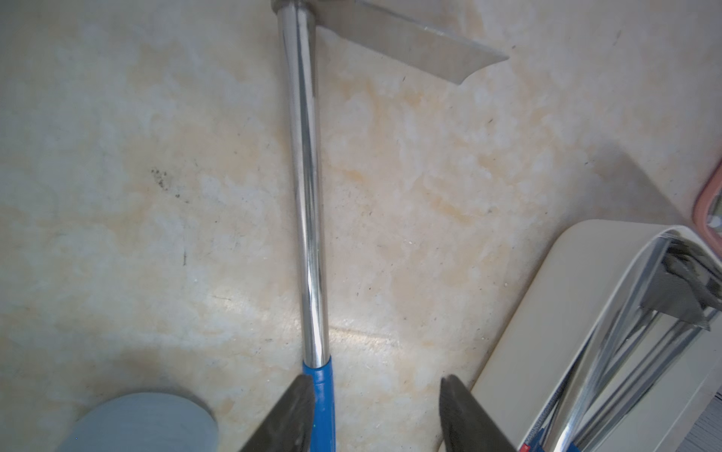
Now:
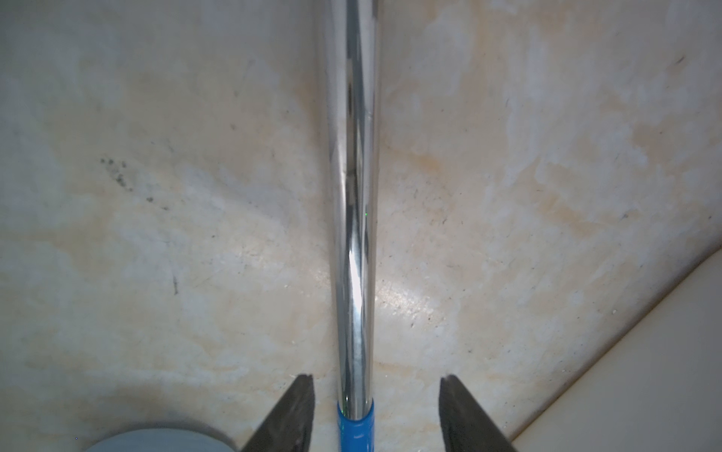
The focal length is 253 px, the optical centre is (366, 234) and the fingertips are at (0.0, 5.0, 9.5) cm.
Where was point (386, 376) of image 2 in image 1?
[342, 341]
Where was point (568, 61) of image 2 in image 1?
[428, 120]
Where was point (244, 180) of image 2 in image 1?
[240, 184]
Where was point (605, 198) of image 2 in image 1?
[473, 199]
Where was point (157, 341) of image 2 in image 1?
[163, 306]
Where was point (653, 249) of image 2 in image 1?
[517, 235]
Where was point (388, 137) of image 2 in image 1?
[329, 159]
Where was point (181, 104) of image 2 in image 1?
[206, 139]
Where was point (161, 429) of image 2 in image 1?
[153, 393]
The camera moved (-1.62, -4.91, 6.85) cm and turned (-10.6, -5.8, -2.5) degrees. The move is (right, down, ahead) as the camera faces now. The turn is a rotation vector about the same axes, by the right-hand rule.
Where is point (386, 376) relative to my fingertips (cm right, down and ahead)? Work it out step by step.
In image 1: (342, 341)
Lens distortion: small
Corrected for the turn = (342, 341) rotated by (10.6, 5.8, 2.5) degrees = (365, 288)
Shift in y = 288 − 376 = -88 px
Pixels from centre = 288 − 234 = 54 px
Depth = (focal length × move down − pixels from centre × move ahead) ÷ shift = (253 × (-4.91) − 54 × 6.85) ÷ (-88) = (-1242.23 − 369.9) ÷ (-88) = -1612.13 ÷ (-88) = 18.3 cm
Right of the camera ≈ 1.4 cm
Down from the camera ≈ 9.6 cm
From the fingertips = (right, down, depth) − fingertips = (1.4, 9.6, 18.3) − (0.0, 5.0, 9.5) = (1.4, 4.6, 8.8) cm
Would closing now pinch that exact spot? no
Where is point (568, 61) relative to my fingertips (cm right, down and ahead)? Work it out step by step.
In image 1: (428, 120)
Lens distortion: small
Corrected for the turn = (428, 120) rotated by (10.6, 5.8, 2.5) degrees = (472, 56)
Shift in x = 472 − 568 = -96 px
Pixels from centre = 472 − 366 = 106 px
Depth = (focal length × move right − pixels from centre × move ahead) ÷ shift = (253 × (-1.62) − 106 × 6.85) ÷ (-96) = (-409.86 − 726.1) ÷ (-96) = -1135.96 ÷ (-96) = 11.8 cm
Right of the camera ≈ 9.4 cm
Down from the camera ≈ -7.6 cm
From the fingertips = (right, down, depth) − fingertips = (9.4, -7.6, 11.8) − (0.0, 5.0, 9.5) = (9.4, -12.6, 2.3) cm
Would closing now pinch that exact spot? no
